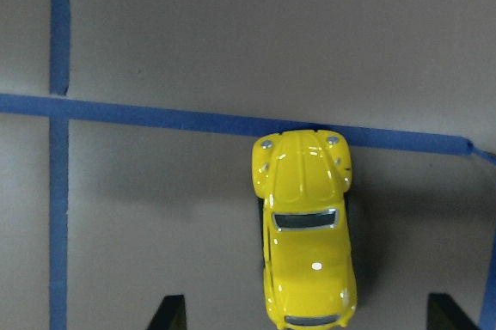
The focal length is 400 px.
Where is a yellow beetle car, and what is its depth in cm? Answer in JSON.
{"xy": [303, 166], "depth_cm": 18.6}
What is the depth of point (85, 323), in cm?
22.6
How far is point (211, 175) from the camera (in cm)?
21.2
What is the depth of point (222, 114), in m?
0.206
